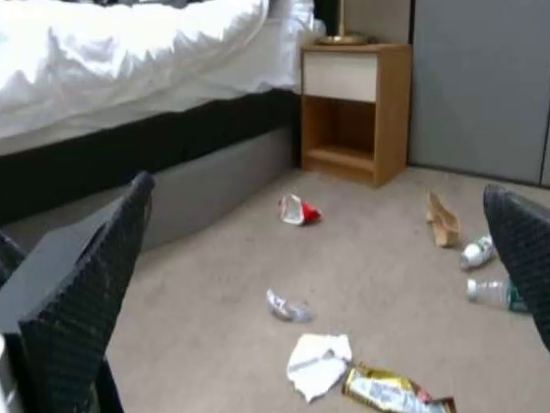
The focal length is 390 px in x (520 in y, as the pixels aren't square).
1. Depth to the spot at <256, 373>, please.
73.3 cm.
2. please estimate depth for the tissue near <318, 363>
74.6 cm.
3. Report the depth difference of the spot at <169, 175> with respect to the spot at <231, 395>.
44.9 cm.
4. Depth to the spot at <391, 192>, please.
147.3 cm.
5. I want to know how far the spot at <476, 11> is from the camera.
144.4 cm.
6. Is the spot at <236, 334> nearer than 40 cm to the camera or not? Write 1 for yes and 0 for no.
0
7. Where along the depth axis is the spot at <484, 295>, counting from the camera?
87.8 cm.
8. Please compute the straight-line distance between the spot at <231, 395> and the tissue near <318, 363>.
17.0 cm.
